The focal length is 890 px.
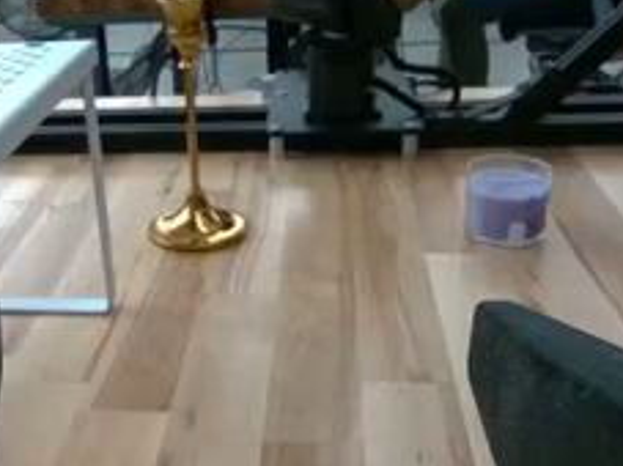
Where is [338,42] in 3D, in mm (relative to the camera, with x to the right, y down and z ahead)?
(21, -167, 787)

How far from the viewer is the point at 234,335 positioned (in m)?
0.48

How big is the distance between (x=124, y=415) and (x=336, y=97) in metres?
0.47

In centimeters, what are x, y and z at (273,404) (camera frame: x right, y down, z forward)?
(-2.0, 8.2, 43.0)

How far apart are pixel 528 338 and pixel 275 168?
681 millimetres

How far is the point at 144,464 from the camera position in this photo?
388 millimetres

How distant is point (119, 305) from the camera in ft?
1.76

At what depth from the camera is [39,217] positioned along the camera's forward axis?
668 mm

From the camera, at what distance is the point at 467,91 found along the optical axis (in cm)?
96.9

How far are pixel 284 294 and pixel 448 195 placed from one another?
0.694 feet

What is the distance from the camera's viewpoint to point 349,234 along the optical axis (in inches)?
25.29

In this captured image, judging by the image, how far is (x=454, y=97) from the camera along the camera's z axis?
2.980 feet

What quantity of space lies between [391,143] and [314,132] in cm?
7.2

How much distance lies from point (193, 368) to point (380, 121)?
1.467ft

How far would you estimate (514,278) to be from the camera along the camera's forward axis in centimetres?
58.1

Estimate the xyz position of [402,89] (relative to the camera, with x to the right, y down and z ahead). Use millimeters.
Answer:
(84, -140, 886)

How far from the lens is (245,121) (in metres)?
0.88

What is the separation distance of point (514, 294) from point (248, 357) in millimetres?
183
